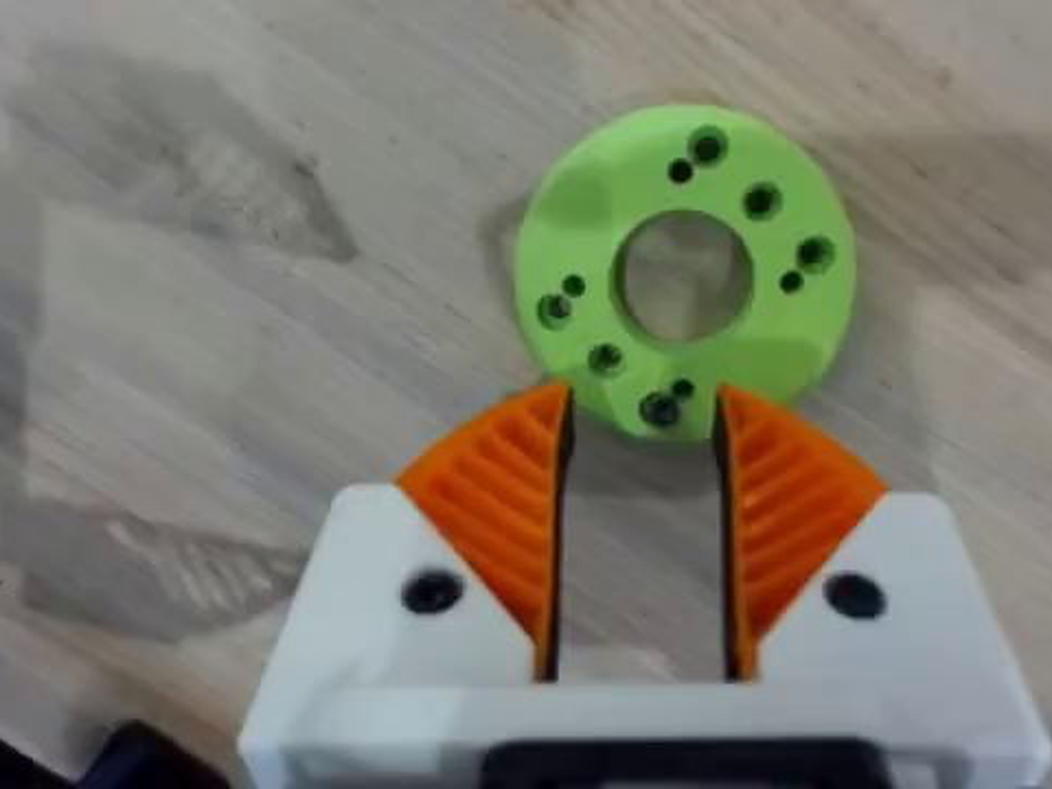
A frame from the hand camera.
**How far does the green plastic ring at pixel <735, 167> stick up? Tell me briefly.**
Its top is 0.8in up.

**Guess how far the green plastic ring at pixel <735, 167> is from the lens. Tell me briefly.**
8.1in or so.

